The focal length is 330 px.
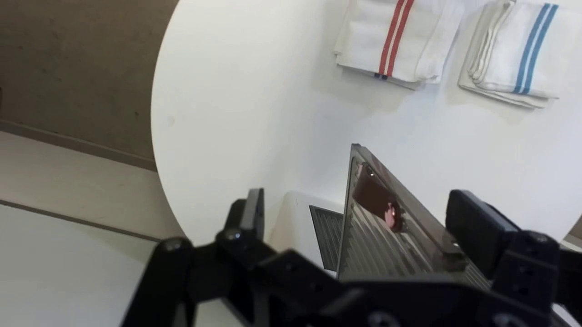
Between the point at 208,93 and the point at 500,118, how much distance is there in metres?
0.580

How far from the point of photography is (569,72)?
0.627 meters

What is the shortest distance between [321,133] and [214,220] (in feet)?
0.969

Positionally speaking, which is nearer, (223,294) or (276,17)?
(223,294)

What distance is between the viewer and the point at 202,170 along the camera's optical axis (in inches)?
27.19

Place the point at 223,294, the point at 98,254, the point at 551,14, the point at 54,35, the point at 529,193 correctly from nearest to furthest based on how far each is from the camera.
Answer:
the point at 223,294
the point at 551,14
the point at 529,193
the point at 98,254
the point at 54,35

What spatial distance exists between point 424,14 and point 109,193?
1.143m

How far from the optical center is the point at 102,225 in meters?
1.009

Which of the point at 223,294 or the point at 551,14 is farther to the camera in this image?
the point at 551,14

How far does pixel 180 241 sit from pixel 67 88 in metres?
1.675

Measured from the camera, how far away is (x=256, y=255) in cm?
10.5

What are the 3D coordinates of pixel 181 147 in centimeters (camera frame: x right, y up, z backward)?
(-22.3, 3.4, -67.6)

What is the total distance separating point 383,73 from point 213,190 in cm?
40.8

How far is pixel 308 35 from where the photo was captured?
0.623 m

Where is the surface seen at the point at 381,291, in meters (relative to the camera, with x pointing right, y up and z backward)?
(0.025, -0.035, -0.092)

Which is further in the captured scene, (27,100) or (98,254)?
(27,100)

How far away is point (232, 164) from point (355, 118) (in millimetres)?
268

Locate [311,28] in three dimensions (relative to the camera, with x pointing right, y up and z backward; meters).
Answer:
(0.037, 0.253, -0.620)

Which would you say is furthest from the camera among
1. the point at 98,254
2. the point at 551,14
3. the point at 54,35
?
the point at 54,35

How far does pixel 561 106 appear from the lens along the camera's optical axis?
2.143ft

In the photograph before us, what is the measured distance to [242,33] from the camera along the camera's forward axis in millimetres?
623

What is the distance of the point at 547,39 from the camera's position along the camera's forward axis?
561 mm

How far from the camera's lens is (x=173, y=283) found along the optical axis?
92mm
